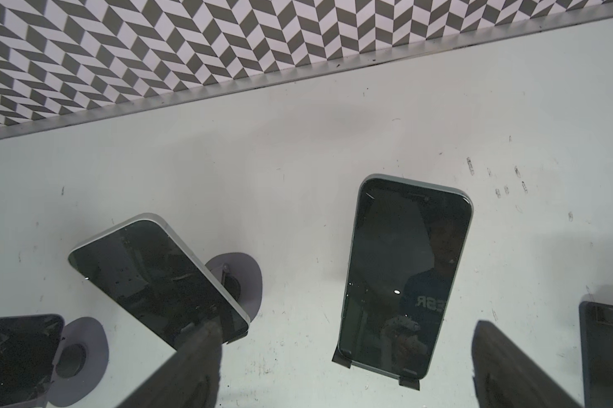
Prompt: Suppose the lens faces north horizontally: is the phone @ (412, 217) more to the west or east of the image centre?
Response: east

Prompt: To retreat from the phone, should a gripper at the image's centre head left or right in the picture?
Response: left

